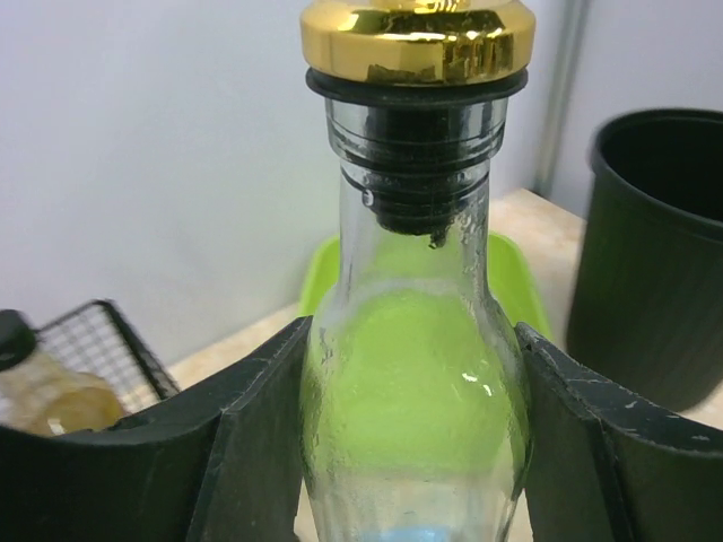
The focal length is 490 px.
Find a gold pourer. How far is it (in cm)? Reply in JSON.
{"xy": [381, 42], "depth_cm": 6.2}
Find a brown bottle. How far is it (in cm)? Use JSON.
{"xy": [66, 401], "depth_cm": 31.3}
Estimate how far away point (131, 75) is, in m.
0.43
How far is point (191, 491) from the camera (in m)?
0.06
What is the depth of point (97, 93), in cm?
42.2
